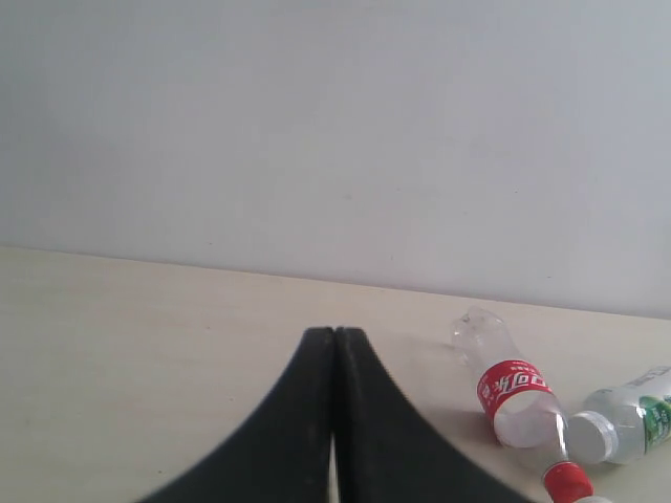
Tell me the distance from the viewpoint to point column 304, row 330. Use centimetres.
58.7
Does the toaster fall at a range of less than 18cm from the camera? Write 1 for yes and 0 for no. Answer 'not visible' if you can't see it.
not visible
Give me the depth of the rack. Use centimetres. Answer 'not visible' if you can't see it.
not visible
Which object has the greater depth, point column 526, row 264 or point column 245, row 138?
point column 526, row 264
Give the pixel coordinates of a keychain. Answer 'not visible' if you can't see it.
not visible
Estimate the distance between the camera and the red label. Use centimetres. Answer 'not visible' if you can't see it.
43.9
